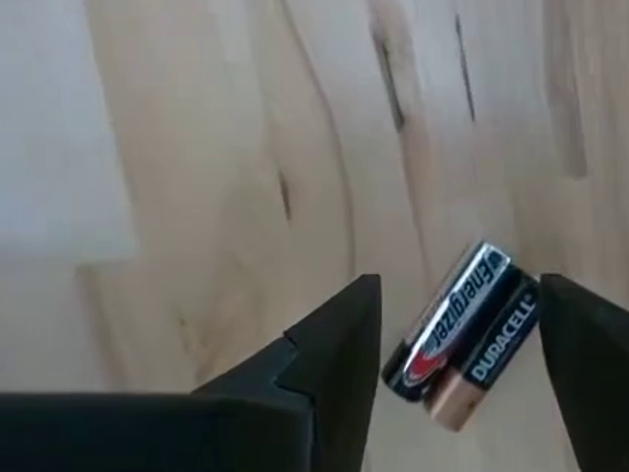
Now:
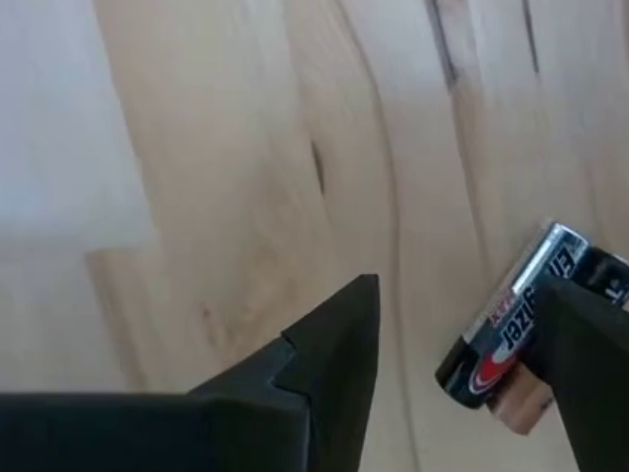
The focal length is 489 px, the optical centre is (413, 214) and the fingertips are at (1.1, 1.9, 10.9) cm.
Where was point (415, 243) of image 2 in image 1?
[367, 260]
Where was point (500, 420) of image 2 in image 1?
[434, 416]
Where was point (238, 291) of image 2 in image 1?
[212, 302]
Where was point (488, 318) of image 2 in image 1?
[425, 323]
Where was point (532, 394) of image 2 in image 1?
[456, 393]
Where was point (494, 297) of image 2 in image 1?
[432, 305]
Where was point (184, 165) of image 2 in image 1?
[167, 189]
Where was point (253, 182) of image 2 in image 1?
[226, 203]
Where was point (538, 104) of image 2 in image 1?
[474, 147]
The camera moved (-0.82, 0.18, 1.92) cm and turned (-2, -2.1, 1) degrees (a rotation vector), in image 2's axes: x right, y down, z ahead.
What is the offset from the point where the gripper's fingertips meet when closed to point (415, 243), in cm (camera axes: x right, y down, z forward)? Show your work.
In image 1: (367, 260)
Lens distortion: small
Without the rotation = (367, 260) rotated by (2, 2.1, -1) degrees = (386, 243)
Parallax in x = 386 - 415 = -29 px
Pixels from centre = 386 - 413 = -27 px
Depth = (focal length · move right - pixels from centre · move ahead) / parallax = (489 · (-0.82) - (-27) · 1.92) / (-29) = (-400.98 - (-51.84)) / (-29) = -349.14 / (-29) = 12.0 cm
Right of the camera = (x - centre x) · depth / focal length = (415 - 413) · 12.0 / 489 = 0.0 cm
Down from the camera = (y - centre y) · depth / focal length = (243 - 214) · 12.0 / 489 = 0.7 cm
Offset = (right, down, depth) - fingertips = (0.0, 0.7, 12.0) - (1.1, 1.9, 10.9) = (-1.1, -1.2, 1.1) cm
Would closing now pinch that exact spot? maybe
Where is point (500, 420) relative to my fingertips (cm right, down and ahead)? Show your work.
In image 1: (434, 416)
Lens distortion: small
Without the rotation = (434, 416) rotated by (2, 2.1, -1) degrees = (455, 396)
Parallax in x = 455 - 500 = -45 px
Pixels from centre = 455 - 413 = 42 px
Depth = (focal length · move right - pixels from centre · move ahead) / parallax = (489 · (-0.82) - 42 · 1.92) / (-45) = (-400.98 - 80.64) / (-45) = -481.62 / (-45) = 10.7 cm
Right of the camera = (x - centre x) · depth / focal length = (500 - 413) · 10.7 / 489 = 1.9 cm
Down from the camera = (y - centre y) · depth / focal length = (420 - 214) · 10.7 / 489 = 4.5 cm
Offset = (right, down, depth) - fingertips = (1.9, 4.5, 10.7) - (1.1, 1.9, 10.9) = (0.8, 2.6, -0.2) cm
Would closing now pinch that exact spot? no
